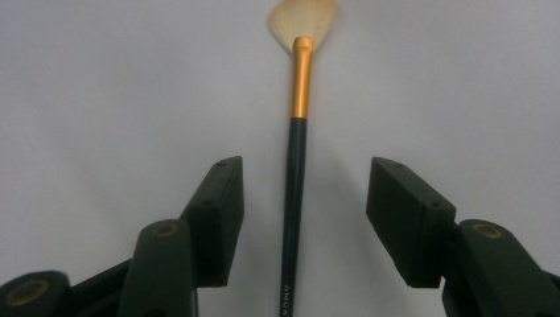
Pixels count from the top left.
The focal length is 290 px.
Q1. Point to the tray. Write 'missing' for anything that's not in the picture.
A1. missing

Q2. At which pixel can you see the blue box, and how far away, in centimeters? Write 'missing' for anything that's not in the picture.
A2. missing

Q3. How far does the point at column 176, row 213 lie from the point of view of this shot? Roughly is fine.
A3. 13cm

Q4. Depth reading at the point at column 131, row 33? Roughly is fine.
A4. 13cm

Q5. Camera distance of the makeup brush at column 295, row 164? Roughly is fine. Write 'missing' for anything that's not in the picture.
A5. 12cm

